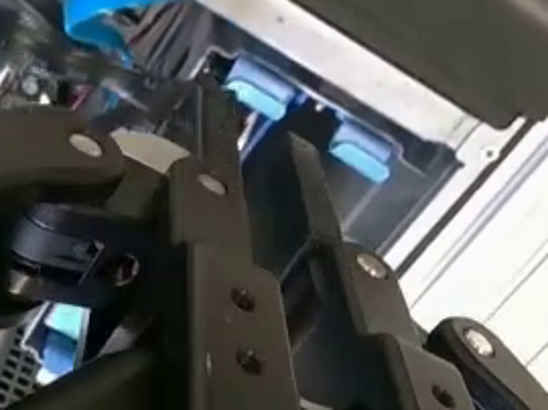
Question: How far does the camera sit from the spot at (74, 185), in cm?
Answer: 10.8

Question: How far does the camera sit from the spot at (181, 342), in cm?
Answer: 8.6

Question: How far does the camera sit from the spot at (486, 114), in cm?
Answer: 19.3

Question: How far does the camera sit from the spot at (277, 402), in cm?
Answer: 8.2

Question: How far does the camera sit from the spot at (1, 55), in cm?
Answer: 33.2

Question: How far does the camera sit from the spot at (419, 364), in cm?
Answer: 10.1

